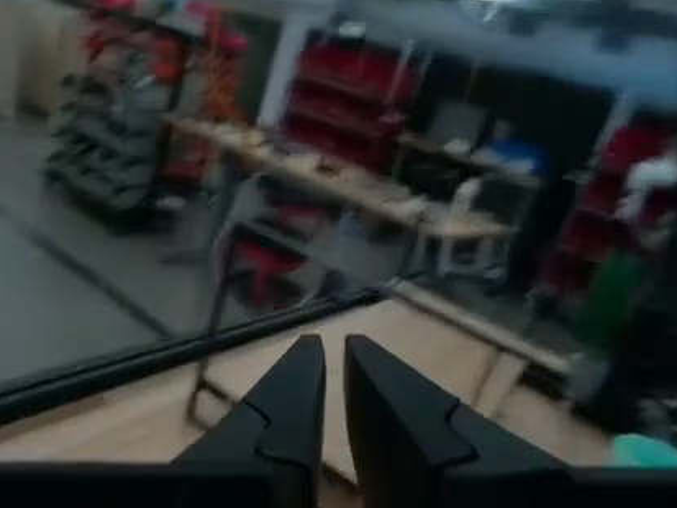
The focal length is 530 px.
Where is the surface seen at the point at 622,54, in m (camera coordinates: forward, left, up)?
(3.644, -1.827, 1.290)

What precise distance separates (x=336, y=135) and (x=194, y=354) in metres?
3.679

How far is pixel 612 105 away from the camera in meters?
3.461

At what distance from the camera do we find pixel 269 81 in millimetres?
4192

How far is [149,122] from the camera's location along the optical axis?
9.312 feet

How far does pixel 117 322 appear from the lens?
6.680 ft

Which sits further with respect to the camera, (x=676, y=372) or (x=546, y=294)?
(x=546, y=294)

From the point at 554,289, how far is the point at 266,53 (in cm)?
271.7

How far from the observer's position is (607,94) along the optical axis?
11.437 ft

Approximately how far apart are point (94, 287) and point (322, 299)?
180.5 cm

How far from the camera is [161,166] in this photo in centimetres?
300.1

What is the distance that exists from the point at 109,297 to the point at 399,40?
287.5 centimetres

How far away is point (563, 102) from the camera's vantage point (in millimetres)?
3575

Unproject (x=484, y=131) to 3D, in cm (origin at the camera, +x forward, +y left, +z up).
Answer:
(373.4, -97.7, 82.7)

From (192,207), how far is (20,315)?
1987 millimetres

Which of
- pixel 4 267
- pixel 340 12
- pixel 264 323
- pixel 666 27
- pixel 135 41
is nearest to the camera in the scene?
pixel 264 323

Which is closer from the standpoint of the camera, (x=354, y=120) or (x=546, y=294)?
(x=546, y=294)

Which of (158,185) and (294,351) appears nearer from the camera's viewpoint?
(294,351)

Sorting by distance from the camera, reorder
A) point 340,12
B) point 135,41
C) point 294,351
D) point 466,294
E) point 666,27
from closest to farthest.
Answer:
point 294,351 → point 135,41 → point 466,294 → point 666,27 → point 340,12

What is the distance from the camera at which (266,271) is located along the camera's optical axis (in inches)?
101.91

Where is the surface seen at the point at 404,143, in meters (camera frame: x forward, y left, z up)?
(3.858, -0.452, 0.783)

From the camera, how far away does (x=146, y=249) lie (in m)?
2.802

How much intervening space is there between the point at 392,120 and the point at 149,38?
182.0 centimetres
